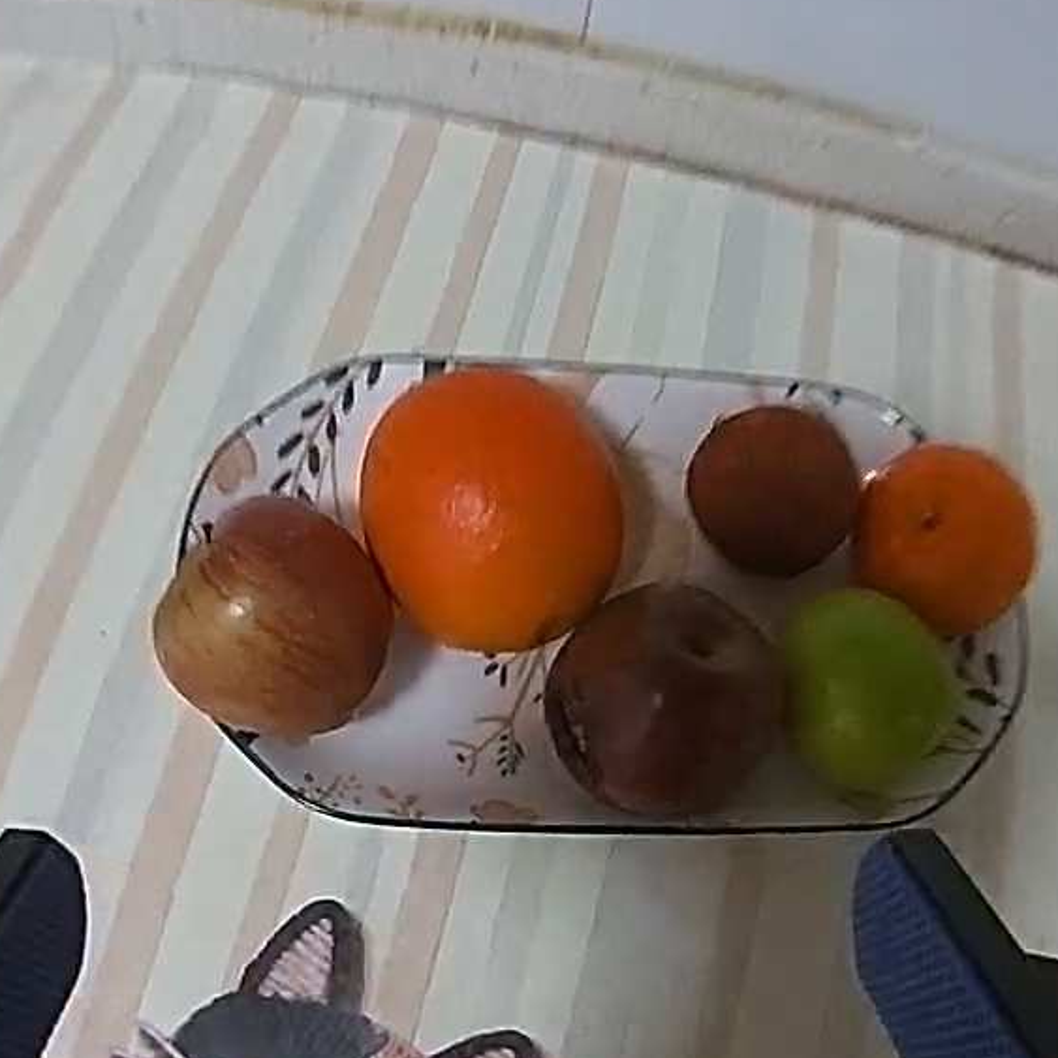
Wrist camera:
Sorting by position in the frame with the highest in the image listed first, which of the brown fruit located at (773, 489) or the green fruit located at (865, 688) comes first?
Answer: the brown fruit
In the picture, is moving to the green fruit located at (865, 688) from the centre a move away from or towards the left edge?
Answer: away from
